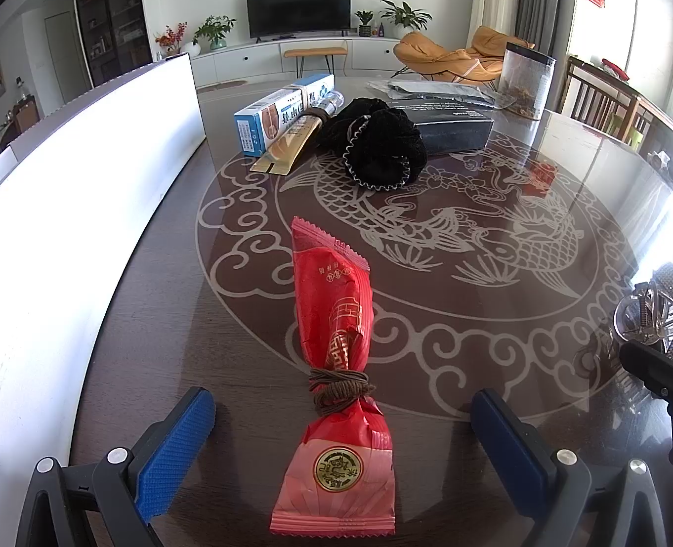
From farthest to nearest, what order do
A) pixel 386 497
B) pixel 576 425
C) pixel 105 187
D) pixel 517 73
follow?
1. pixel 517 73
2. pixel 105 187
3. pixel 576 425
4. pixel 386 497

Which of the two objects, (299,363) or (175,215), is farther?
(175,215)

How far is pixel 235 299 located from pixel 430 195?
0.14m

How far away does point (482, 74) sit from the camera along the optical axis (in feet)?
4.67

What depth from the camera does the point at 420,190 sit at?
20.5 cm

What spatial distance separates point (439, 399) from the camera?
111 millimetres

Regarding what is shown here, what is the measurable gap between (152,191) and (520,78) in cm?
50.8

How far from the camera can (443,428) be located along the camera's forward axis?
10.3 centimetres

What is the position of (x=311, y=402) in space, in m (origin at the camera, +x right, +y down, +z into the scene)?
(-0.010, 0.050, 0.112)

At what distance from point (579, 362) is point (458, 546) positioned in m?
0.11

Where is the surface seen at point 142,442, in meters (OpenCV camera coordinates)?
(-0.057, 0.047, 0.065)

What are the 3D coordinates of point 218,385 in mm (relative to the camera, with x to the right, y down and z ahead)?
(-50, 46, 116)

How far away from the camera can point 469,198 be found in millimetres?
201

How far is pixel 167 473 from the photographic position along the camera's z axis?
0.209 ft

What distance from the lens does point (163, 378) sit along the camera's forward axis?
0.383 feet

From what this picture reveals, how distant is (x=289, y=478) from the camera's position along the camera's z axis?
0.07m

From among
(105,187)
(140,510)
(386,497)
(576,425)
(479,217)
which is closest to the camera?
(140,510)

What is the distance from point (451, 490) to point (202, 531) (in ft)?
0.32

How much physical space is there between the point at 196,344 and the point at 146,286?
58 mm

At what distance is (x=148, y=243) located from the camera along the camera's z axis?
177mm

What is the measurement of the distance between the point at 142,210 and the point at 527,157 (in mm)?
358

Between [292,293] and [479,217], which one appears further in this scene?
[479,217]

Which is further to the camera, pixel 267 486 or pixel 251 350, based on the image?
pixel 251 350
